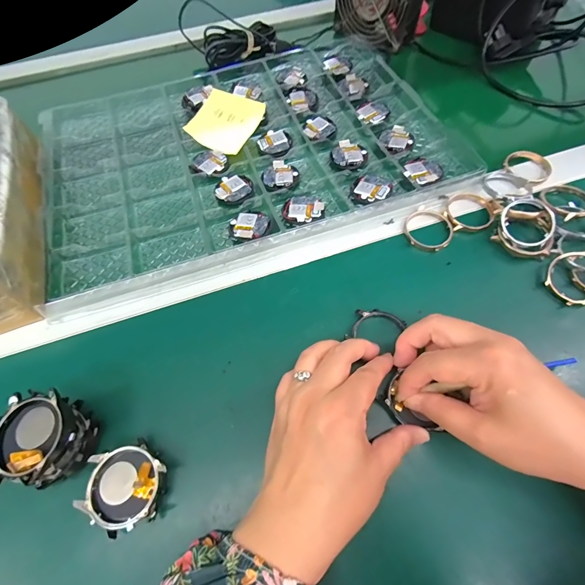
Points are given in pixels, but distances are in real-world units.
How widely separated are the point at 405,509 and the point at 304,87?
19.00 inches

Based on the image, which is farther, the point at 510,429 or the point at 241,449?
the point at 241,449

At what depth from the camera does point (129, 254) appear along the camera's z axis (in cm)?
32.2

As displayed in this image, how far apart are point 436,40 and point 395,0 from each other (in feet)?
0.395

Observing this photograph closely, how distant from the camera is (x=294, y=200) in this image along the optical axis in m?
0.341

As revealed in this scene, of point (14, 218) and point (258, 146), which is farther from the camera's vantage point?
point (258, 146)

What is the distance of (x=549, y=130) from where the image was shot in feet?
1.728

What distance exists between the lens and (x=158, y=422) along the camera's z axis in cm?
25.5

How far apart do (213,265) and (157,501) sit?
189mm

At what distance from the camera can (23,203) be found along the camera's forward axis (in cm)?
31.9

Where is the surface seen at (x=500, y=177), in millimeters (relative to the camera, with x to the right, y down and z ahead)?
(220, -121, 347)

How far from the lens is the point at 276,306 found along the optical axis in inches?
11.56

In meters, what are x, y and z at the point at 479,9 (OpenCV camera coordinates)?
(0.263, -0.396, 0.460)

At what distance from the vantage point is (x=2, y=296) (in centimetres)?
25.7

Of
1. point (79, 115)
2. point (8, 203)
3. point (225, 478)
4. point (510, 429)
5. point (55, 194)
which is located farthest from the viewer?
point (79, 115)

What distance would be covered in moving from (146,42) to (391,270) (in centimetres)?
55.4

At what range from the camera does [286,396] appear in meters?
0.227

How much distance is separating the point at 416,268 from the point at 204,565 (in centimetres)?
26.8

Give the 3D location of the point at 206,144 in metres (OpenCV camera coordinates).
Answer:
(-0.103, -0.176, 0.390)

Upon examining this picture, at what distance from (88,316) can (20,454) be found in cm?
11.9

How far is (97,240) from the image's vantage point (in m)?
0.335

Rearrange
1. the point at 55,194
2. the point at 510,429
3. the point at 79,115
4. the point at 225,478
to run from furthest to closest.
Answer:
the point at 79,115 > the point at 55,194 > the point at 225,478 > the point at 510,429

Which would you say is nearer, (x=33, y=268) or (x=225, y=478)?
(x=225, y=478)
